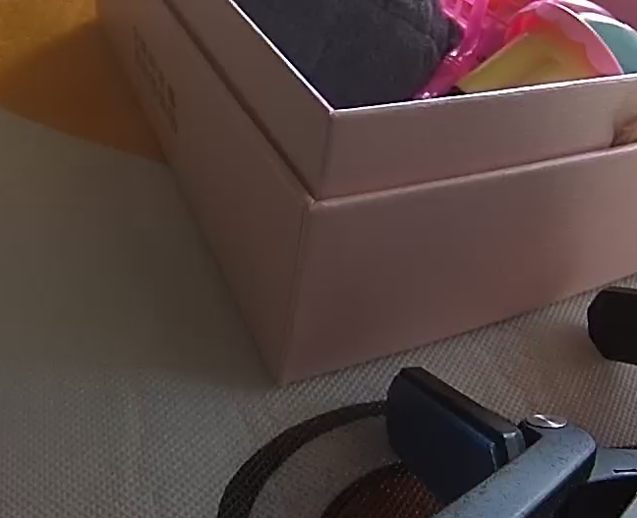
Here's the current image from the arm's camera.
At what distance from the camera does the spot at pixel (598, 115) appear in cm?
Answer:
It's roughly 15.4 centimetres from the lens.
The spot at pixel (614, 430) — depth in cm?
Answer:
It's 16.9 centimetres away.
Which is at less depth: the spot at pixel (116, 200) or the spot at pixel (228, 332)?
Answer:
That's the spot at pixel (228, 332).
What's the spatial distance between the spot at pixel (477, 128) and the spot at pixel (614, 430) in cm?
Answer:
They're about 8.5 centimetres apart.
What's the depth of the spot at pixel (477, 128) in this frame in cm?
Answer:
It's about 14.0 centimetres away.
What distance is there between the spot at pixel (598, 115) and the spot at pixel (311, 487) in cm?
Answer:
roughly 10.0 centimetres
